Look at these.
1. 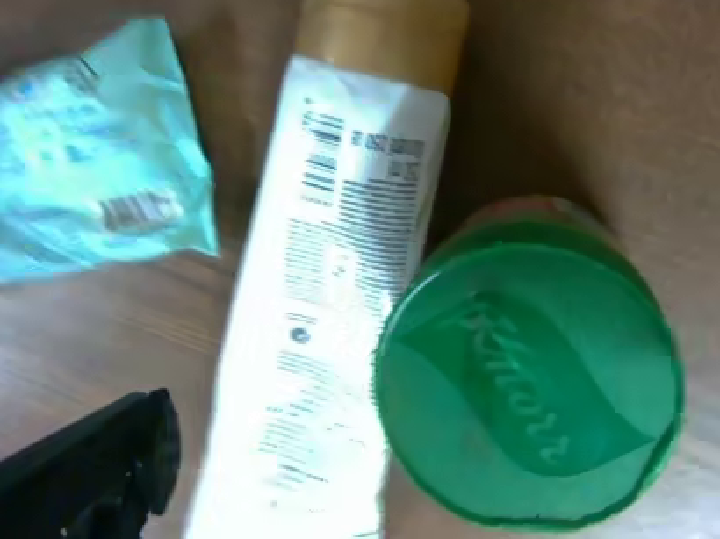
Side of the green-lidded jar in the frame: right.
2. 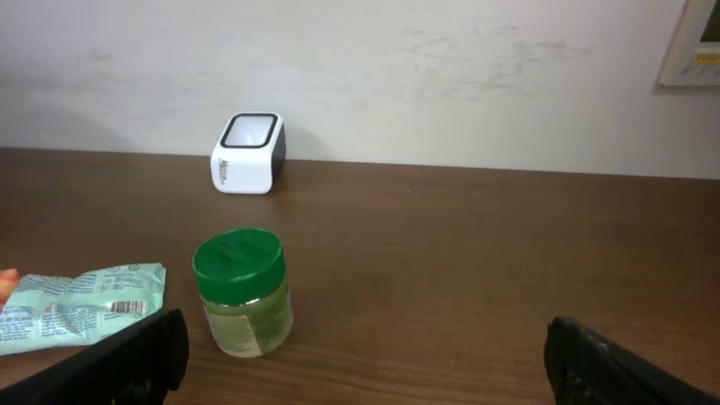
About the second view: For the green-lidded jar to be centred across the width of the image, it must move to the right.
